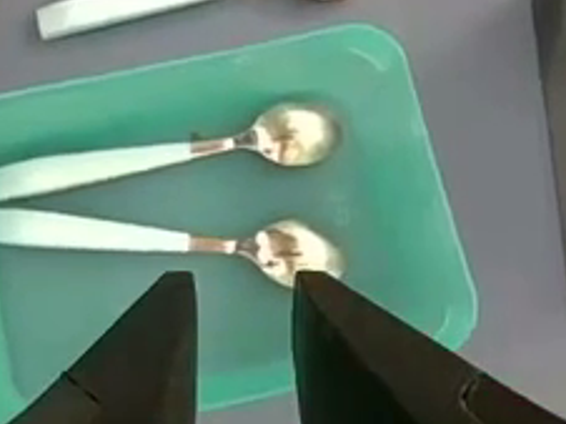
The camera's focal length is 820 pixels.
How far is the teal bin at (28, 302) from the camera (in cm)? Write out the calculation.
True span ≈ 14.1 cm
Edge pixels: (160, 64), (227, 404)
Apparent span = √((227 - 160)² + (404 - 64)²) = 347 px
Depth = focal length · true span / apparent span = 820 · 14.1 / 347 = 33.3 cm
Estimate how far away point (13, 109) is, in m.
0.319
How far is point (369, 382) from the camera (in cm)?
7.7
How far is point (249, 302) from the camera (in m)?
0.349
